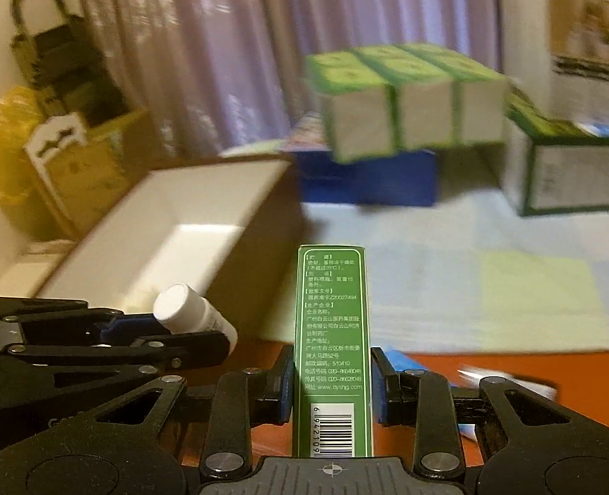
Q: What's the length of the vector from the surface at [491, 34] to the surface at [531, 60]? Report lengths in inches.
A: 37.5 inches
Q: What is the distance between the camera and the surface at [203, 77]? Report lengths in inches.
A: 60.8 inches
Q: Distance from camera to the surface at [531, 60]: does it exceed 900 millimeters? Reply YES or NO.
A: NO
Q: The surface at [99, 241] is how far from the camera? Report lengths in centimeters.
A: 44.5 centimeters
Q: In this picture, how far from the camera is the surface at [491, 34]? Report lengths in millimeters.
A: 1078 millimeters
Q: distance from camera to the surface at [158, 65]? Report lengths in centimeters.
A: 154.2 centimeters
